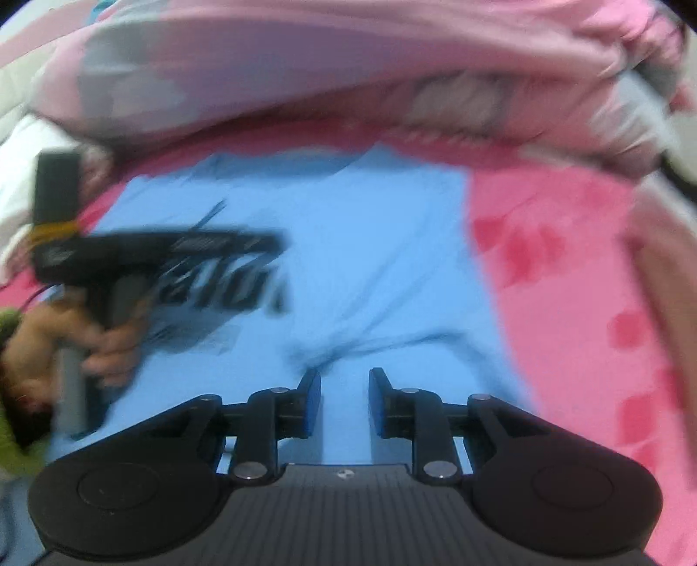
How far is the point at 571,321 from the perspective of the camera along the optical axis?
0.617ft

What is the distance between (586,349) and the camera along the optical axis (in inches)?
6.78

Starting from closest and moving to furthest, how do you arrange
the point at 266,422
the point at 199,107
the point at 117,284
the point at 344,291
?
the point at 266,422, the point at 117,284, the point at 344,291, the point at 199,107

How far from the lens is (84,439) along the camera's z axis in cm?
12.9

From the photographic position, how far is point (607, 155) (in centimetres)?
34.9

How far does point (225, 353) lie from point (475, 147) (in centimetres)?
35.3

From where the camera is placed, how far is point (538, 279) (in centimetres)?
21.3

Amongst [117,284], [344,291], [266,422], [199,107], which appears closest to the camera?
[266,422]

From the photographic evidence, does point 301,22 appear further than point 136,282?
Yes

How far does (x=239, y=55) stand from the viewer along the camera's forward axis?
25.2 centimetres

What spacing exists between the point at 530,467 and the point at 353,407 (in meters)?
0.105

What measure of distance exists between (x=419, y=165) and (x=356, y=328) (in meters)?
0.189

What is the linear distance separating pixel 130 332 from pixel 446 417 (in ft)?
0.542

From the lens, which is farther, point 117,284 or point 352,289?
point 352,289

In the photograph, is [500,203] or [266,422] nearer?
[266,422]

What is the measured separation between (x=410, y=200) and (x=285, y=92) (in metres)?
0.232

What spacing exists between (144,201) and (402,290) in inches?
10.85

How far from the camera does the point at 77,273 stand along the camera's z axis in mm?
118

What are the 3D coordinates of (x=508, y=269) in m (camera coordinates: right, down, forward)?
(0.120, -0.021, 0.220)

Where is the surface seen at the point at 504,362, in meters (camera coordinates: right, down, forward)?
(0.087, 0.035, 0.163)

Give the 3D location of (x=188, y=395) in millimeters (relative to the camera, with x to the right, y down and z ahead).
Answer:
(-83, 52, 153)

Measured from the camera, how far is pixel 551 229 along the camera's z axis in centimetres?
25.3

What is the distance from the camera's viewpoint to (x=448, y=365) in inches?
6.41
